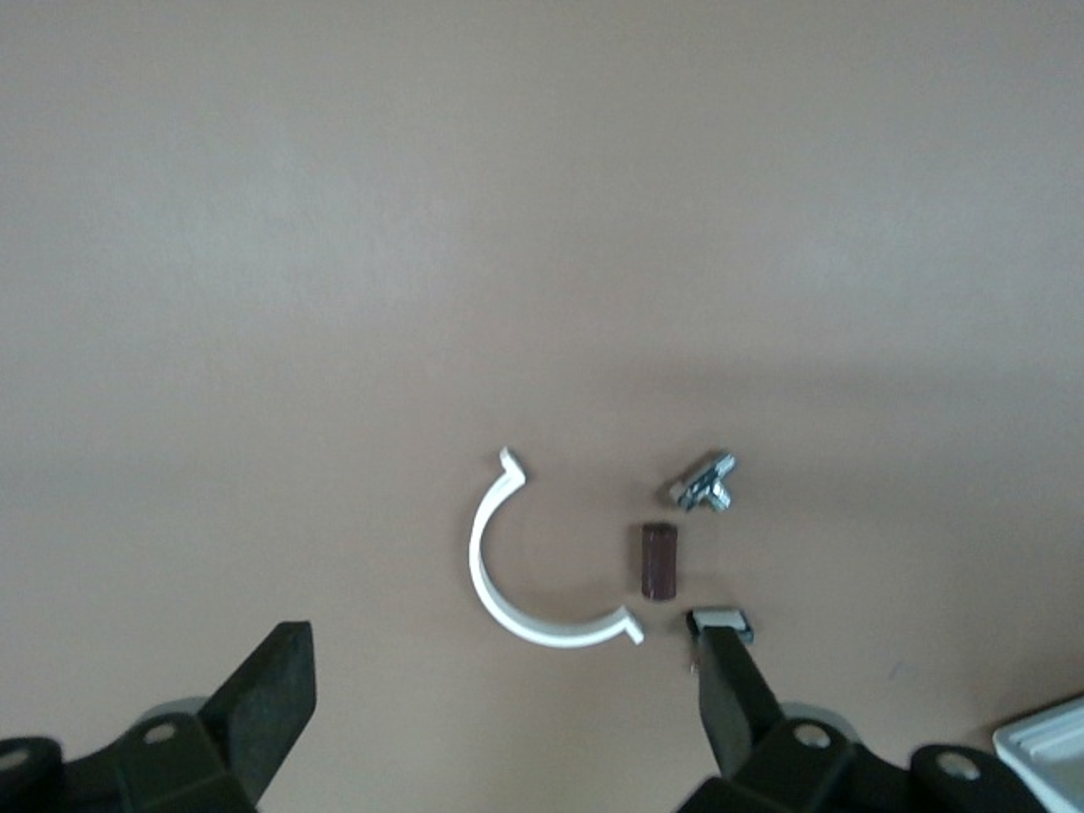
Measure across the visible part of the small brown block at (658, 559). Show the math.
True span ≈ 6.8 cm
Endpoints: (658, 522), (658, 602)
Span in the image = 602 − 522 = 80 px
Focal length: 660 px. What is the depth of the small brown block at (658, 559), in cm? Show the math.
Distance = focal length × true span ÷ span in the image = 660 × 6.8 ÷ 80 = 56.1 cm
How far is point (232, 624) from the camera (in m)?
0.568
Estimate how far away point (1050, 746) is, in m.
0.585
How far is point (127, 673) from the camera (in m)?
0.572
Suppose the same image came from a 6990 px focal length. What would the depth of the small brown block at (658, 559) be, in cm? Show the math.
Distance = focal length × true span ÷ span in the image = 6990 × 6.8 ÷ 80 = 594.1 cm
